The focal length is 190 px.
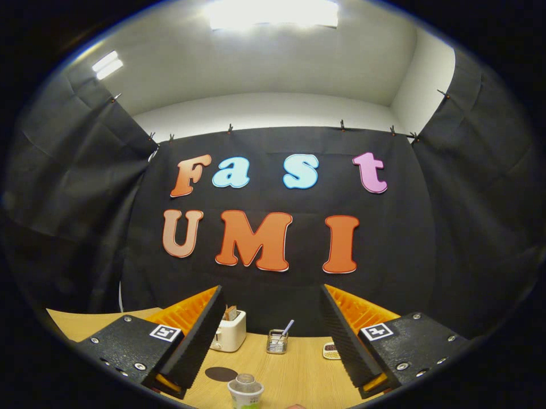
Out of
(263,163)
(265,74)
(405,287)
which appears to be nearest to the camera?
(405,287)

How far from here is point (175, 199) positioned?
0.96 m

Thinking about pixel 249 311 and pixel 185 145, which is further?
pixel 185 145

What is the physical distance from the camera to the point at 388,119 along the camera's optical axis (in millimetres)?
1661

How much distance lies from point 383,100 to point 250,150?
6.920 ft

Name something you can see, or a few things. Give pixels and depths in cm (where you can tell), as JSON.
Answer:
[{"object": "small wire holder", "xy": [277, 341]}, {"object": "white toaster", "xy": [229, 333], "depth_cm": 43.7}, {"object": "worktop", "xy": [297, 369]}]

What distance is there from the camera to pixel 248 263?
28.95 inches

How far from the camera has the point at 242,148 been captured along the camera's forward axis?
1.03 meters

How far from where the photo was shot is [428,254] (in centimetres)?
62.3

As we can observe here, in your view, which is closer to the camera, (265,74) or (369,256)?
(369,256)

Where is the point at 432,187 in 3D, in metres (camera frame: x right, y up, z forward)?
(0.866, 0.118, 0.732)

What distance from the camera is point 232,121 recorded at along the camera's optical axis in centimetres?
170.9

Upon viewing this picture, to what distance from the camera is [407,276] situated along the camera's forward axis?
0.61m

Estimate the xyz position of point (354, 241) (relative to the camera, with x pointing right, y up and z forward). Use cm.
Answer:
(34.3, -17.7, 71.6)

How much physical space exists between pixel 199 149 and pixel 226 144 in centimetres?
19.2

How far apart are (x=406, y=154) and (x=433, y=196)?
1.074ft

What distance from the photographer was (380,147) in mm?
902

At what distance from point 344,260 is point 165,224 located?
0.91m
